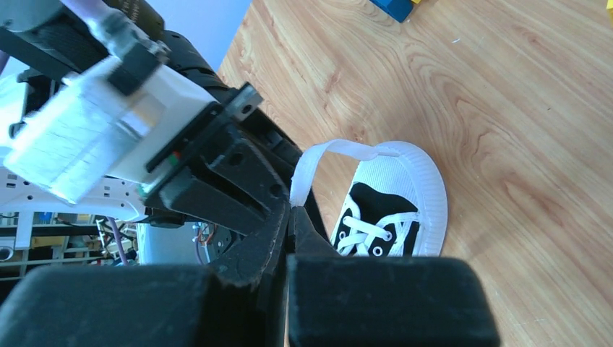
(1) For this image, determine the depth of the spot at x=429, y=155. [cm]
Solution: Around 29.7 centimeters.
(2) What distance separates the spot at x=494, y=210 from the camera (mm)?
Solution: Roughly 251 millimeters from the viewpoint.
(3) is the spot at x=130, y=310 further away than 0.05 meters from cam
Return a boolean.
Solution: false
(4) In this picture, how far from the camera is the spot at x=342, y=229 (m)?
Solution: Looks like 0.298 meters.
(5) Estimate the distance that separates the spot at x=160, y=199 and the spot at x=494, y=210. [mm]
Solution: About 247 millimeters.
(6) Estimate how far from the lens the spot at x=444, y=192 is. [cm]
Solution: The camera is 27.1 centimeters from the spot at x=444, y=192.
